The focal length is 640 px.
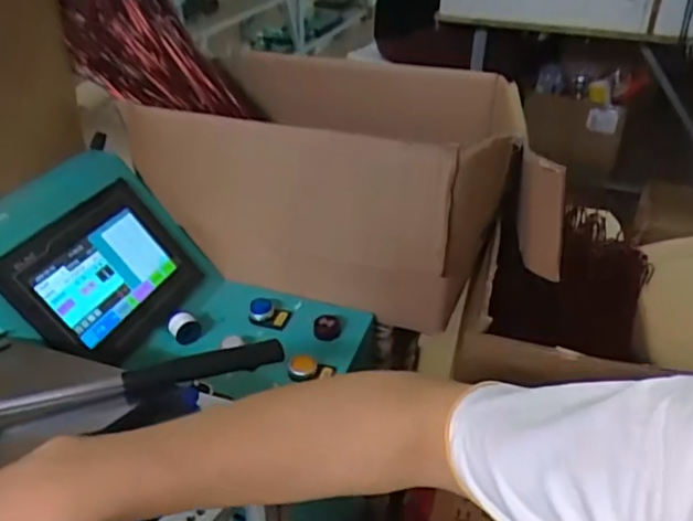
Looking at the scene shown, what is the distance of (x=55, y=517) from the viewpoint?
0.286 m

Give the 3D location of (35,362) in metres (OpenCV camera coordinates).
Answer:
(-0.261, 0.086, 0.534)

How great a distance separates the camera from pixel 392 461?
0.371m

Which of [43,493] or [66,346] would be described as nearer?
[43,493]

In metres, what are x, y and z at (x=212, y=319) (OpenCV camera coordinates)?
(-0.151, 0.067, 0.718)

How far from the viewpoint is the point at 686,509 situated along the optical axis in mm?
248

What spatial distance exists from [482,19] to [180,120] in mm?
1338

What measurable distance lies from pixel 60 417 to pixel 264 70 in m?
0.566

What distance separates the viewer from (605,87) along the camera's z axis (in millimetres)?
2539

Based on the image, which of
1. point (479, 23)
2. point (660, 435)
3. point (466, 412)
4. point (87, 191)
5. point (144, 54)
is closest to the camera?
point (660, 435)

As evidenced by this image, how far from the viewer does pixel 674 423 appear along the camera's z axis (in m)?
0.265

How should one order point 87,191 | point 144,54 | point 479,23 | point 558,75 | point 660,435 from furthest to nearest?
point 558,75
point 479,23
point 144,54
point 87,191
point 660,435

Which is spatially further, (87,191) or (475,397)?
(87,191)

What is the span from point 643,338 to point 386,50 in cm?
174.7

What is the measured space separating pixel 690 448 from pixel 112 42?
0.755m

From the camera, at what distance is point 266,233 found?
727 millimetres

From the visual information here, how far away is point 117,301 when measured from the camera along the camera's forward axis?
0.652 meters

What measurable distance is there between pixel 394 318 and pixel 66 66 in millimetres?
459

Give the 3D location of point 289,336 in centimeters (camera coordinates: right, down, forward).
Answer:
(-6.3, 8.4, 70.3)

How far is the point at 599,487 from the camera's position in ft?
0.927

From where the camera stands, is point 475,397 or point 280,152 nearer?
point 475,397

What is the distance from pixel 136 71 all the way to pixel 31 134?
0.505 feet

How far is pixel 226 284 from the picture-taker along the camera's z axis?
769 mm
